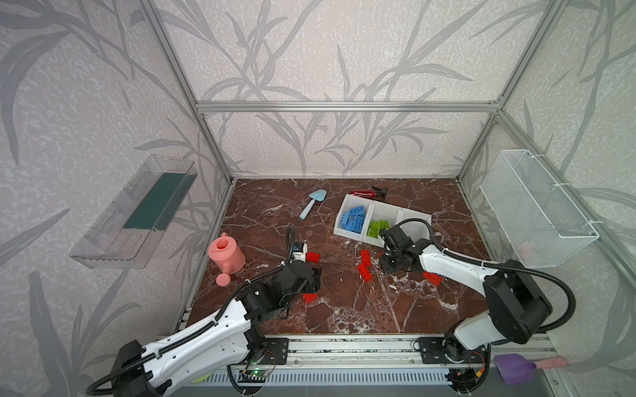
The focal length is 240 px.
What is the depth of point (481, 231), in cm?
108.4
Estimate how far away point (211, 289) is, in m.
0.875
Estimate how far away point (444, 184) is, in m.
1.206
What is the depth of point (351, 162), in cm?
120.7
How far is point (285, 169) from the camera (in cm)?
124.2
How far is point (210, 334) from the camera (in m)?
0.471
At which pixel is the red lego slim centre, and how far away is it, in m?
(364, 271), 0.894 m
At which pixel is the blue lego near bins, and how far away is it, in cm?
(356, 219), 101.6 cm
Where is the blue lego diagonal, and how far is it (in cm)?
(345, 215), 104.5 cm
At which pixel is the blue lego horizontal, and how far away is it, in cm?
(360, 210), 104.4 cm
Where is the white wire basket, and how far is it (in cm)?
(527, 223), 81.5 cm
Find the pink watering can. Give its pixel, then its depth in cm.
(225, 249), 85.0 cm
